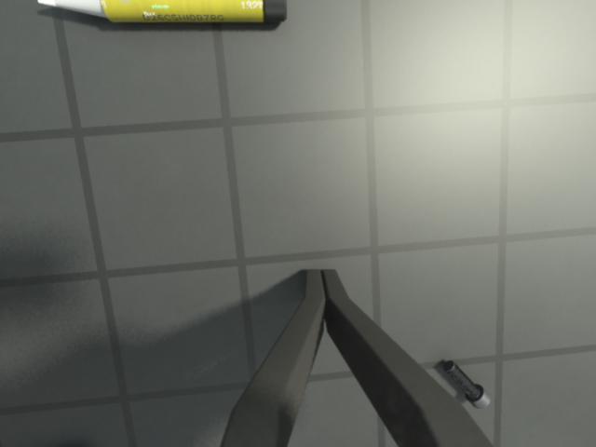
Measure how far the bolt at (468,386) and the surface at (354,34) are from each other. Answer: about 6.3 inches
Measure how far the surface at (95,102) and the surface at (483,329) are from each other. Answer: about 7.6 inches
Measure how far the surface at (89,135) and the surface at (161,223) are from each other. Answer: about 1.7 inches
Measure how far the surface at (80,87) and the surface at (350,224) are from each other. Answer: about 4.7 inches
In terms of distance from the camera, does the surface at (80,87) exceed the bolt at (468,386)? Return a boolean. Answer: false
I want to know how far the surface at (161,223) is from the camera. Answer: about 5.7 inches
